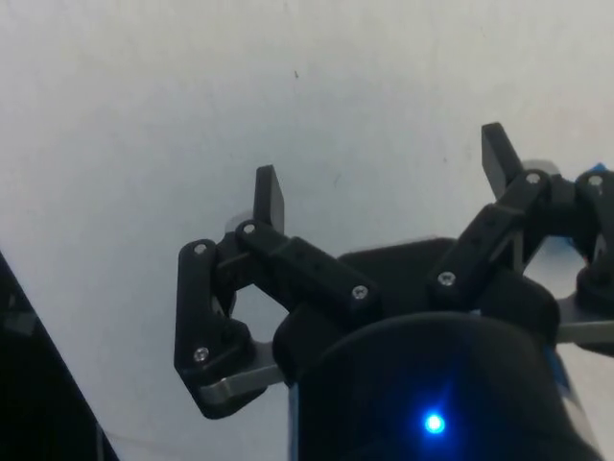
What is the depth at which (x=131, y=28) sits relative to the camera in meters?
0.405

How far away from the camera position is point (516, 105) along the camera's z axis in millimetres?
407

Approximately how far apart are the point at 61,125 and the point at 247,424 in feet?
1.126

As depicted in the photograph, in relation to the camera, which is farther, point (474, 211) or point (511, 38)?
point (474, 211)

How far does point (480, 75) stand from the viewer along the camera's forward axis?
0.399 m

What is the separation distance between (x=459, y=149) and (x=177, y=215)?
9.01 inches

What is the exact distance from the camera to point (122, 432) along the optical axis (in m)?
0.630

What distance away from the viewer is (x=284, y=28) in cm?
39.5

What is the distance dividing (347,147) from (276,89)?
0.219 ft

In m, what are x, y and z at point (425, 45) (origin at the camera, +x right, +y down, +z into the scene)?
(0.078, -0.130, 0.392)

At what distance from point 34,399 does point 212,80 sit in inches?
14.60

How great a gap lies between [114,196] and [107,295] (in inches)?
4.11

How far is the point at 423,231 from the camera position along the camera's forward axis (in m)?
0.466

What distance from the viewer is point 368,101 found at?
41.5 cm

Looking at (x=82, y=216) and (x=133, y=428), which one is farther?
(x=133, y=428)

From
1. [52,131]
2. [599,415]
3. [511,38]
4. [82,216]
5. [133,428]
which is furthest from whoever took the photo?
[133,428]

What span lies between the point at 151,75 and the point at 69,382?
339 mm

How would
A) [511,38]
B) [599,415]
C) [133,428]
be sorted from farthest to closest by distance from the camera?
[133,428] > [599,415] > [511,38]

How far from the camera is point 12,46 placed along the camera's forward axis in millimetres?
420

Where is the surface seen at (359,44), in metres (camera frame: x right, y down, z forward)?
(0.034, -0.132, 0.396)

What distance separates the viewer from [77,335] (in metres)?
0.561

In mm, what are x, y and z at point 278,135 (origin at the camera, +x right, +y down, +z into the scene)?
(-23, -78, 435)

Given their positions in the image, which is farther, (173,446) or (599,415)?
(173,446)
